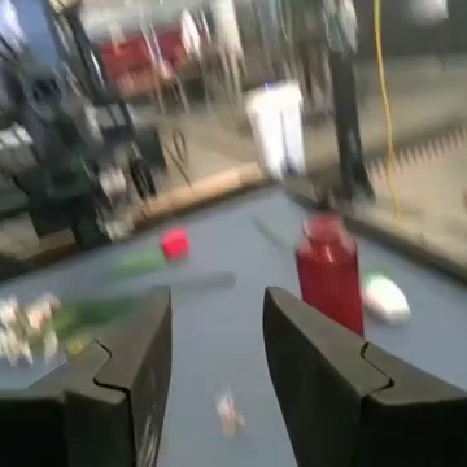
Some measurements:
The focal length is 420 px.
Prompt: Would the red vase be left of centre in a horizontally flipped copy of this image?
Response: yes

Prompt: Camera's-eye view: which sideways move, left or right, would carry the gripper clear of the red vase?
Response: left

